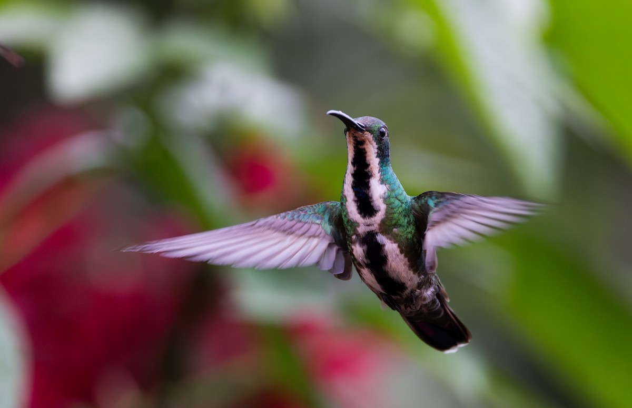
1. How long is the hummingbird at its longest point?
Approx. 14.2 cm
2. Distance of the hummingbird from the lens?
Approx. 35.9 cm
